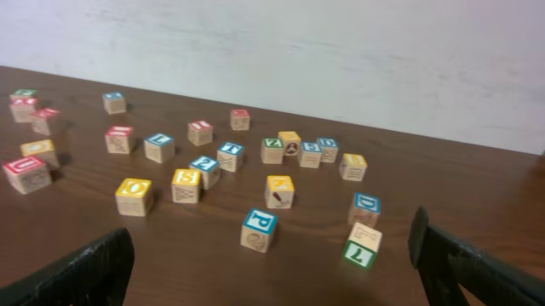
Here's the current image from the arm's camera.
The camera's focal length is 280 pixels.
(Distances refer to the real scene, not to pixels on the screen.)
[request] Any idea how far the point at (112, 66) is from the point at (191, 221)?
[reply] About 0.473 meters, straight-line.
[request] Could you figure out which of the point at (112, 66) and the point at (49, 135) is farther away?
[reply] The point at (112, 66) is more distant.
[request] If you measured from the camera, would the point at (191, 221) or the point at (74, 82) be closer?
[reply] I'd say the point at (191, 221).
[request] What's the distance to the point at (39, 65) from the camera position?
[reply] It's 0.624 meters away.
